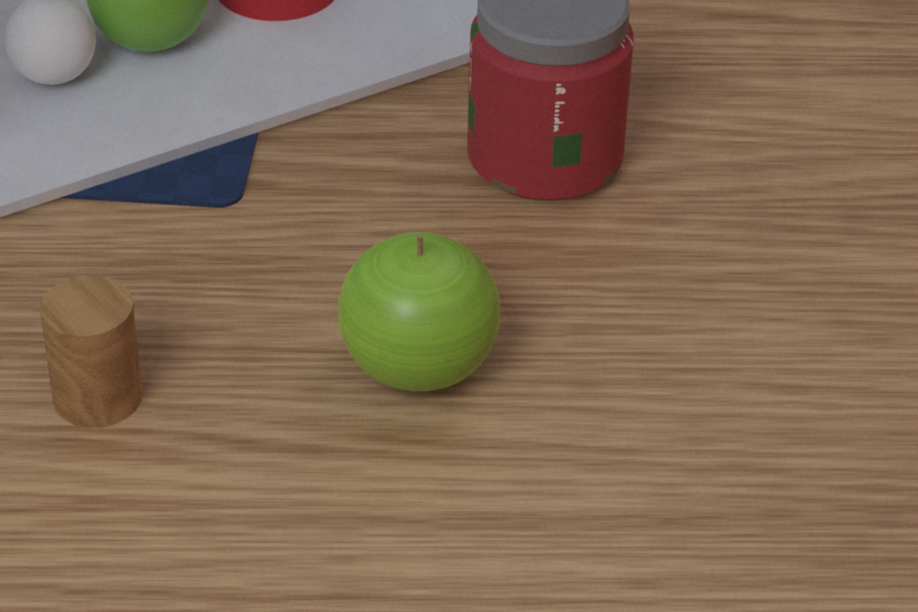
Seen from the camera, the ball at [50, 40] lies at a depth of 110.2 cm.
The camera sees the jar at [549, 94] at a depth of 103.5 cm.
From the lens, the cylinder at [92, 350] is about 93.0 cm away.
